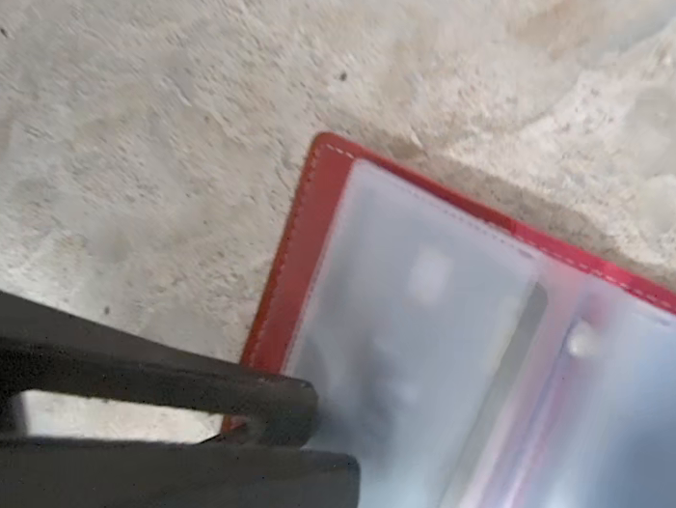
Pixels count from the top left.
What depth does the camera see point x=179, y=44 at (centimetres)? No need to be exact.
21 centimetres.
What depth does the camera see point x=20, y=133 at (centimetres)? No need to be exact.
26 centimetres.
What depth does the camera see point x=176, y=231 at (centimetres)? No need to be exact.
21 centimetres.
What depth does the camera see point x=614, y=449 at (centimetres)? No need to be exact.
12 centimetres.
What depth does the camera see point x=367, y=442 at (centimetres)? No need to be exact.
16 centimetres.
